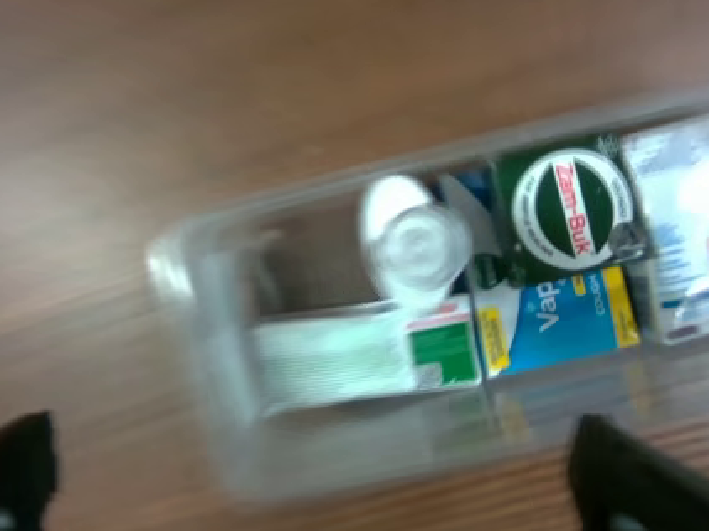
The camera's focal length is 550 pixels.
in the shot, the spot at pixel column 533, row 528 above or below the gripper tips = below
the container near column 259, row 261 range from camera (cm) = 34.5
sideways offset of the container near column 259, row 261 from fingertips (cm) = 3.5 to the left
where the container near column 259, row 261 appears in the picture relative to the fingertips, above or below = above
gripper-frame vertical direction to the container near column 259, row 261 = down
